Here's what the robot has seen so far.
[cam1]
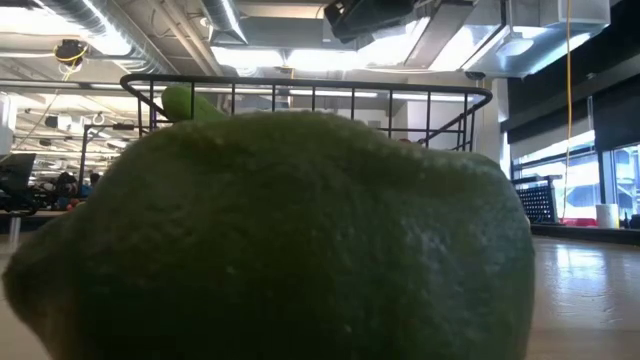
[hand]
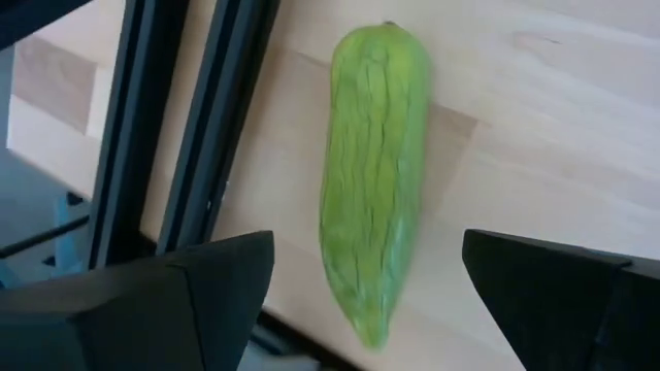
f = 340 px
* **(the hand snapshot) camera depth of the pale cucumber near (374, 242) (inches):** 5
